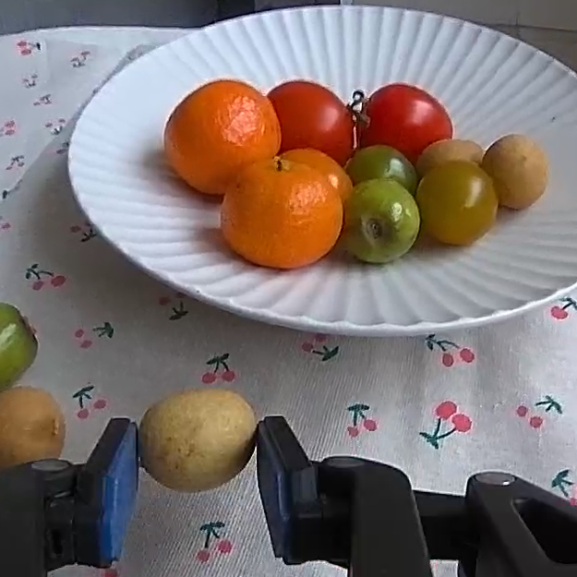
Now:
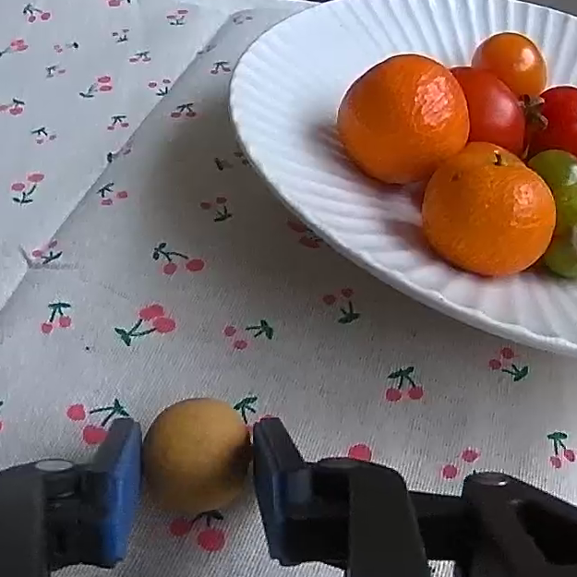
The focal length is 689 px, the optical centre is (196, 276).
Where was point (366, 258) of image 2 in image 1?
[144, 263]
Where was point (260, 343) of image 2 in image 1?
[102, 342]
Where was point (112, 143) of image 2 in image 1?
[7, 182]
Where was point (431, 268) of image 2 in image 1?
[222, 266]
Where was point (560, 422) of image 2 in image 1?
[365, 395]
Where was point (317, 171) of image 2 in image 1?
[140, 192]
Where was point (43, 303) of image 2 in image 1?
out of view
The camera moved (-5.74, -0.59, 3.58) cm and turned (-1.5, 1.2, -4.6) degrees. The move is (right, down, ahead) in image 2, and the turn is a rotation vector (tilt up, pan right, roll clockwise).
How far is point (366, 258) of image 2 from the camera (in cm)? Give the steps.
Match in image 1: (144, 263)
Lens distortion: small
With the camera's turn undone = (144, 263) rotated by (1.5, -1.2, 4.6) degrees = (131, 240)
Disparity in x = 131 - 366 = -235 px
Pixels from centre = 131 - 196 = -65 px
Depth = (focal length · move right - pixels from centre · move ahead) / disparity = (689 · (-5.74) - (-65) · 3.58) / (-235) = (-3954.86 - (-232.7)) / (-235) = -3722.16 / (-235) = 15.8 cm
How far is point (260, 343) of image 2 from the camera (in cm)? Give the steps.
Match in image 1: (102, 342)
Lens distortion: small
With the camera's turn undone = (102, 342) rotated by (1.5, -1.2, 4.6) degrees = (83, 316)
Disparity in x = 83 - 260 = -177 px
Pixels from centre = 83 - 196 = -113 px
Depth = (focal length · move right - pixels from centre · move ahead) / disparity = (689 · (-5.74) - (-113) · 3.58) / (-177) = (-3954.86 - (-404.54)) / (-177) = -3550.32 / (-177) = 20.1 cm
